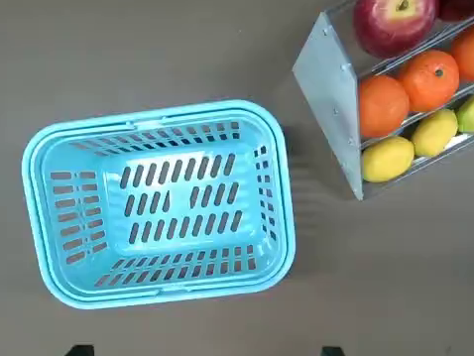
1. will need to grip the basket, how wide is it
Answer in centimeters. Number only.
32.1
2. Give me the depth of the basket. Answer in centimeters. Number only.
45.5
